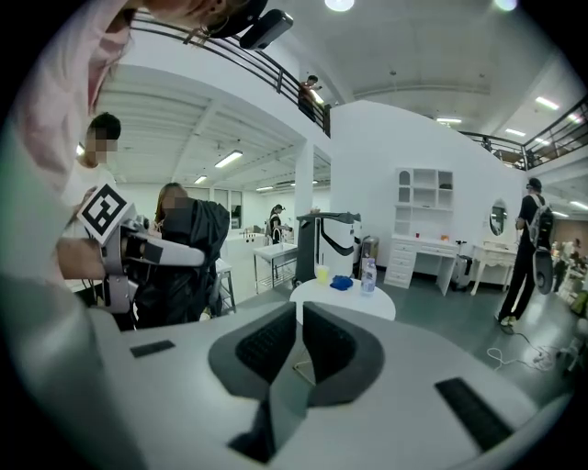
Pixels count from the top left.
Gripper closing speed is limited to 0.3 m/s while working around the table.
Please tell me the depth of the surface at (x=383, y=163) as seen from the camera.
about 2.23 m
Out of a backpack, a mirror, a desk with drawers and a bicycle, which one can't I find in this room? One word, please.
Bicycle
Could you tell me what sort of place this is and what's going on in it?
This is a large, bright indoor space with white walls, a grey floor and a railed upper level. Several people are standing around or working among tables and furniture, and one near the camera is holding a device with a black-and-white square marker on it. A gripper's dark jaws point toward a small round table with a few items on top.
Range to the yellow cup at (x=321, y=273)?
about 0.77 m
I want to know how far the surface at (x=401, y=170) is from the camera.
about 1.89 m
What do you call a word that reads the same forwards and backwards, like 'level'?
A word that reads the same in both directions is called a palindrome.
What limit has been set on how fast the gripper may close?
The gripper's closing speed is limited to 0.3 m/s.
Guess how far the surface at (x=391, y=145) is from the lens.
about 2.07 m
